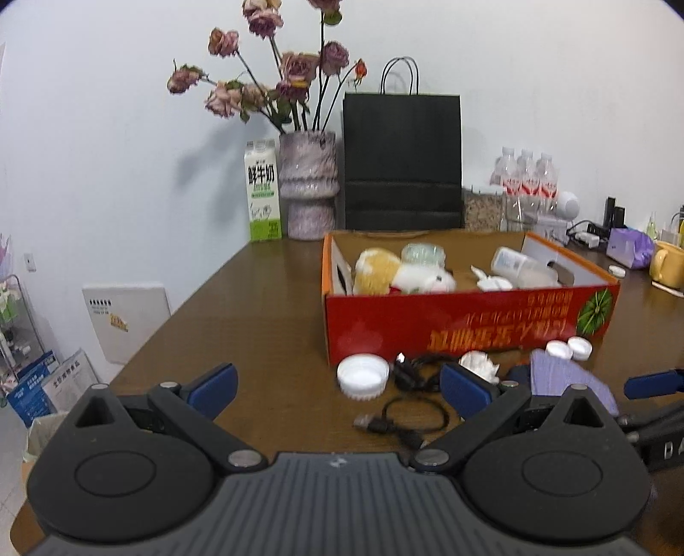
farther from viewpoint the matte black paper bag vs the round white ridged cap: matte black paper bag
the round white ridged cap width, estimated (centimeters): 4.1
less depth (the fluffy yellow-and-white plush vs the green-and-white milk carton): fluffy yellow-and-white plush
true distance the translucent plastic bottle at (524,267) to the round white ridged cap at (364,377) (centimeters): 27.3
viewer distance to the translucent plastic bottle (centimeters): 36.8
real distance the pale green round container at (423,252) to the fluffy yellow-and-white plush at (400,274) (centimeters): 7.0
